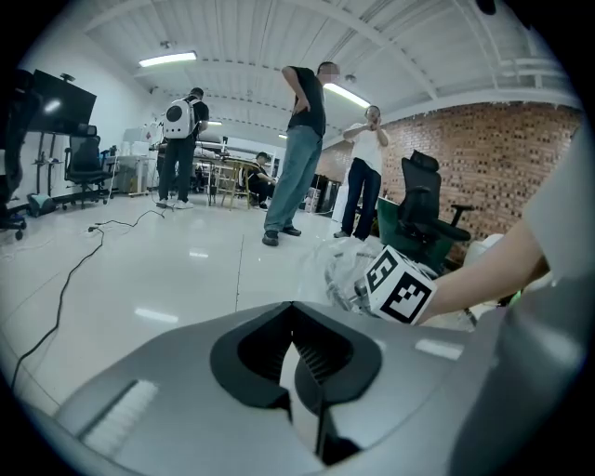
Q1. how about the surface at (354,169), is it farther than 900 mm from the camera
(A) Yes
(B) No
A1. (A) Yes

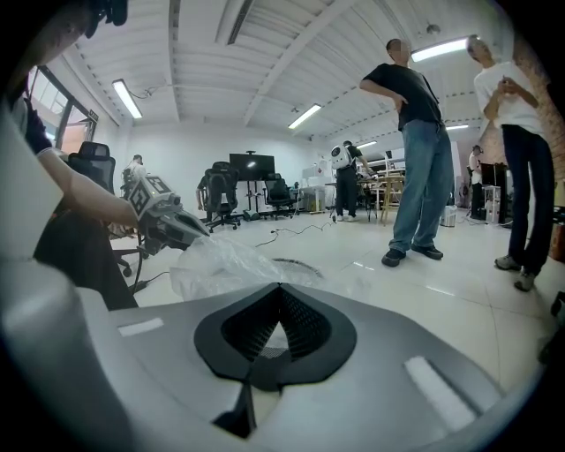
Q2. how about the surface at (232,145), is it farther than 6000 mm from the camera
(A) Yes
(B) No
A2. (B) No

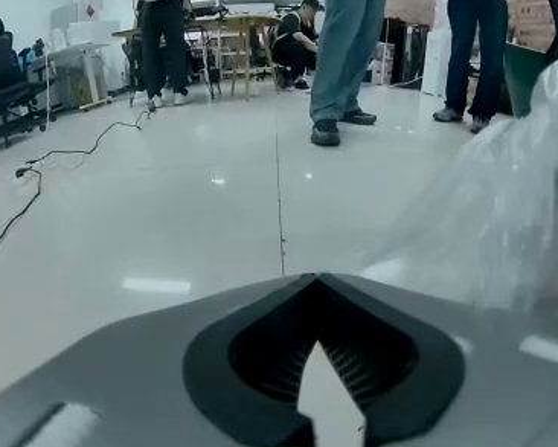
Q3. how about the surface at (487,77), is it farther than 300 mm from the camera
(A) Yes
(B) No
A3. (A) Yes

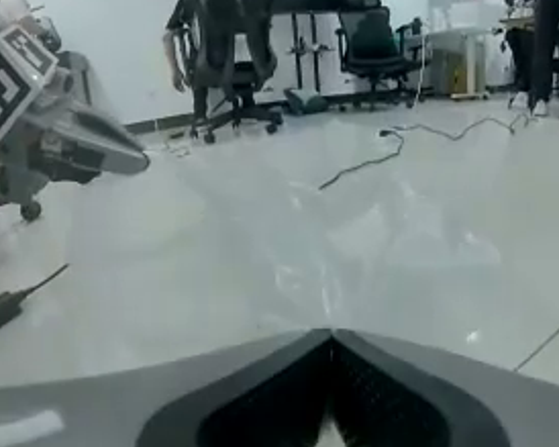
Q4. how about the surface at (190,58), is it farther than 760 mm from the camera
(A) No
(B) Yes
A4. (B) Yes

